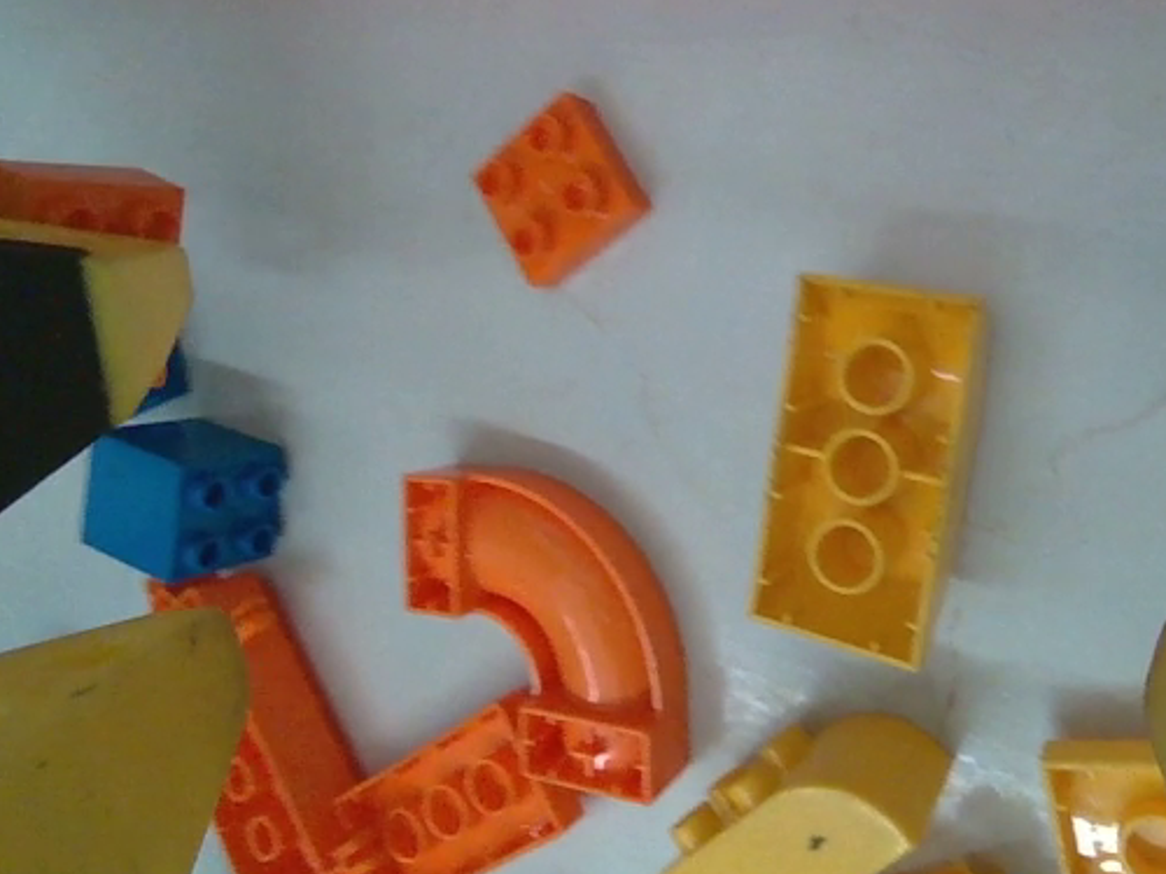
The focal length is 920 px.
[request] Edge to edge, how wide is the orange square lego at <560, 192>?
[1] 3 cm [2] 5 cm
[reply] [1] 3 cm
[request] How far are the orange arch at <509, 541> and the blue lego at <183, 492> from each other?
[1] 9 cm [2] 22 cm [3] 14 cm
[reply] [1] 9 cm
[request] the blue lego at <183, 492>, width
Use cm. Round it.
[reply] 5 cm
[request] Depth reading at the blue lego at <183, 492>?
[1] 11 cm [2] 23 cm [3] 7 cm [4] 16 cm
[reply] [2] 23 cm
